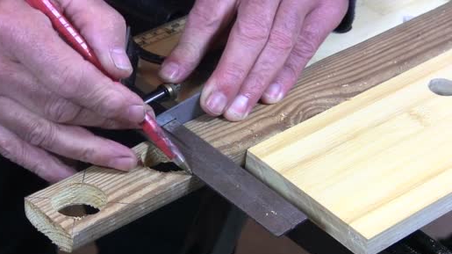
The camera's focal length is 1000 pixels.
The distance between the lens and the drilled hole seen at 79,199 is 57.0 centimeters.
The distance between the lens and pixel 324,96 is 63.7 centimeters.
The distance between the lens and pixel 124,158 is 57.8 centimeters.
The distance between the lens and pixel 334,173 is 56.3 centimeters.
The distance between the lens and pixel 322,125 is 60.3 centimeters.
